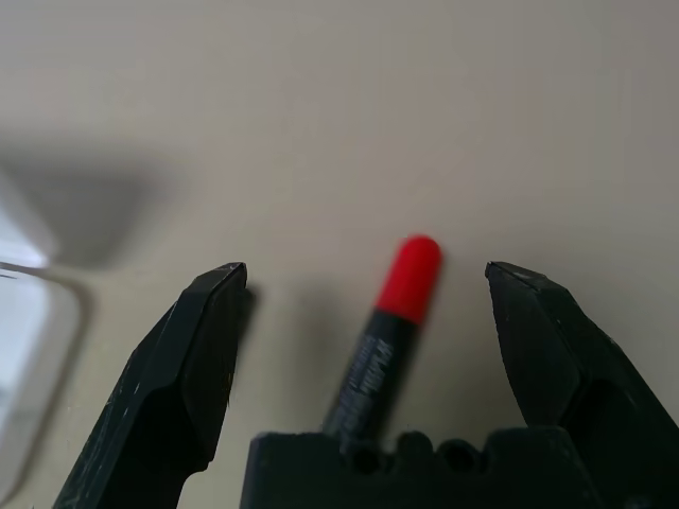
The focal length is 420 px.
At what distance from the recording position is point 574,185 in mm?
173

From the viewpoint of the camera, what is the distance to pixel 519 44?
203mm

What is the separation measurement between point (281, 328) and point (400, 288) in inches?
1.98

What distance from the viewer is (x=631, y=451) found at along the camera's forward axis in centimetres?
6.9

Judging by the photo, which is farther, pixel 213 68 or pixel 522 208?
pixel 213 68

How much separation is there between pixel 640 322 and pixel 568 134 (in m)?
0.084

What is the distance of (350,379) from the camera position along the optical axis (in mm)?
140

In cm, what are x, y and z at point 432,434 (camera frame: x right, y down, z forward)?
(3.5, 6.3, 14.6)

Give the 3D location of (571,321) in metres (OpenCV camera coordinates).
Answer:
(0.050, 0.014, 0.086)

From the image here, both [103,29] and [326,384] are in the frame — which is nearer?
[326,384]

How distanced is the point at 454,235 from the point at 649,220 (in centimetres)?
7.6

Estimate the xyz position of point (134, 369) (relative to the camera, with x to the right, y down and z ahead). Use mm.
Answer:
(-37, 22, 78)

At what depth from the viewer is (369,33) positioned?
21.6 centimetres

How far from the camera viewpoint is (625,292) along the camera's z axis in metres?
0.155

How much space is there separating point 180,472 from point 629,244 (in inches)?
6.79

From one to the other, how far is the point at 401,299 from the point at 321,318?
0.116 ft

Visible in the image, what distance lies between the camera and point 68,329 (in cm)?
17.4

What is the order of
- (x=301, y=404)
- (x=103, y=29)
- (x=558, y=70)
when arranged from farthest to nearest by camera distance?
(x=103, y=29) → (x=558, y=70) → (x=301, y=404)

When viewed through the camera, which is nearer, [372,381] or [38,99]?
[372,381]

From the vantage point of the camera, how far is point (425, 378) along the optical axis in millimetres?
153

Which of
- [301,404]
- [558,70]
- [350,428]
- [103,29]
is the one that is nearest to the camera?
[350,428]

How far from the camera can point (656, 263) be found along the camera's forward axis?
0.157 m

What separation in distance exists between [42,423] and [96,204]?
3.83 inches
